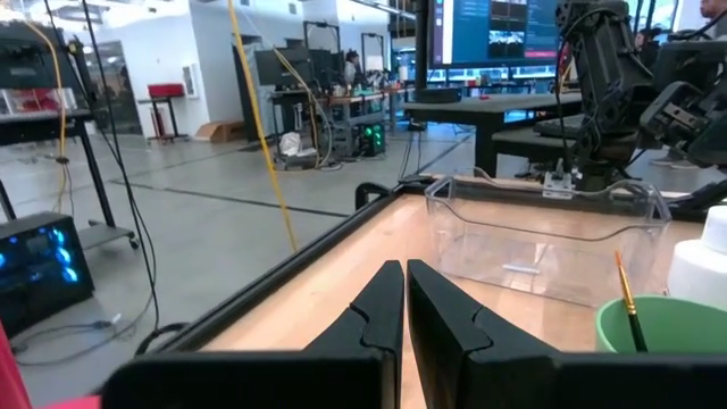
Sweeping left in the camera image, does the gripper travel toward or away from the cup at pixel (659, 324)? Away from
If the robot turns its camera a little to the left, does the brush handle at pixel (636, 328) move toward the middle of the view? No
